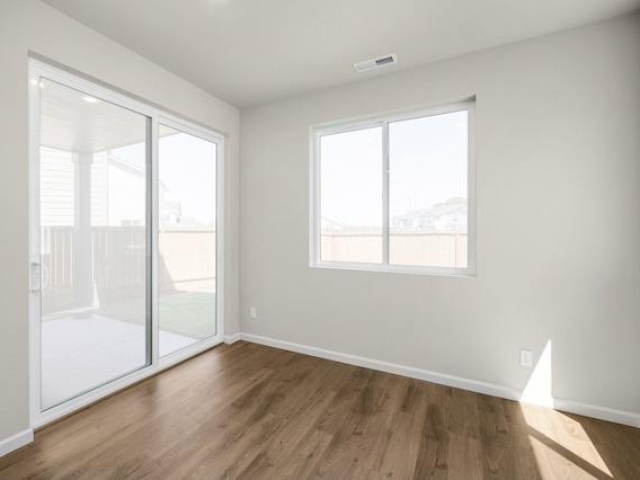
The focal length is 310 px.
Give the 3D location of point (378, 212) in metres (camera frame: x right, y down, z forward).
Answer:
(0.57, -0.28, 3.16)

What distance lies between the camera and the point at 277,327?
11.7 feet

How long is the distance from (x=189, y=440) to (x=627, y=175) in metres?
3.38

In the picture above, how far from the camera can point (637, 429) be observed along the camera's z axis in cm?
217

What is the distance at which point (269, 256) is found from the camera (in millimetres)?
3588

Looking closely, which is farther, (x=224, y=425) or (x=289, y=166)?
(x=289, y=166)

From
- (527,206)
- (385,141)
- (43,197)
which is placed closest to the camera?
(43,197)

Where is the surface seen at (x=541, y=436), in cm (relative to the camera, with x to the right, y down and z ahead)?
(142, 126, 207)

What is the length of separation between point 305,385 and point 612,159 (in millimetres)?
2834

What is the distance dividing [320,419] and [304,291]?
1.41 metres

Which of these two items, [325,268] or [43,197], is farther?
[325,268]

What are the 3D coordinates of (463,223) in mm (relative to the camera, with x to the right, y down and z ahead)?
(1249, -143, 2786)

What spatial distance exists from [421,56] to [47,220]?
3.14 m

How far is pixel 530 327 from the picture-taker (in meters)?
2.47

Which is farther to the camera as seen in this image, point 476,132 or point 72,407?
point 476,132

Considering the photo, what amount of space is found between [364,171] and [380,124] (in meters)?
0.48

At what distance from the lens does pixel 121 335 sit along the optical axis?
2.58m

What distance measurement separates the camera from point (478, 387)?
2.63 m

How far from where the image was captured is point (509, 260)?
2530 millimetres

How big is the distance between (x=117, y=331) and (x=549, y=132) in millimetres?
3771

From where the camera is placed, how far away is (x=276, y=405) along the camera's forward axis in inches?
93.0

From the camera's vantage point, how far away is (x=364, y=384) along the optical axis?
8.98ft

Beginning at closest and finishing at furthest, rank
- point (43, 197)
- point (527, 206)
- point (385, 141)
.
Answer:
1. point (43, 197)
2. point (527, 206)
3. point (385, 141)
